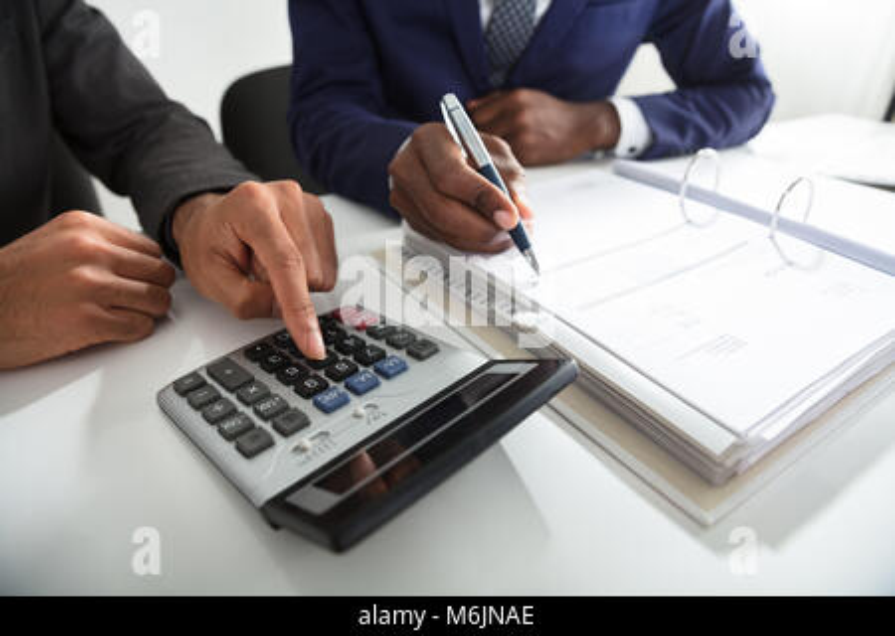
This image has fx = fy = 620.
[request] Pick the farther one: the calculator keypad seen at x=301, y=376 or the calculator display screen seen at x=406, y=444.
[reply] the calculator keypad
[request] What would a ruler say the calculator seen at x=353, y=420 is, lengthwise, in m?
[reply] 0.163 metres
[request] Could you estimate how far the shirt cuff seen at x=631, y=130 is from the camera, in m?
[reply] 0.598 metres
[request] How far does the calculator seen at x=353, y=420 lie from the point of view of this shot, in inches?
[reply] 10.5 inches
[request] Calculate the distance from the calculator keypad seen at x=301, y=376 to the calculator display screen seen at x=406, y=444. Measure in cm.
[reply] 7.6 centimetres
